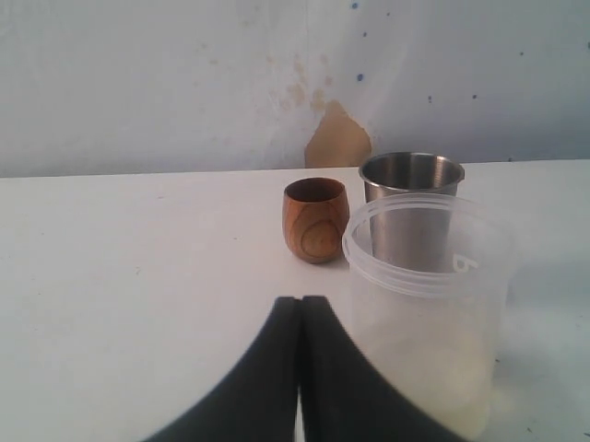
From the viewpoint of this photo, the frosted cup at (429, 314) is 225mm away.
Looking at point (242, 206) and the wooden cup at (315, 220), the one further back is point (242, 206).
Between point (29, 278) and point (396, 378), the nearer to the camera turns out to be point (396, 378).
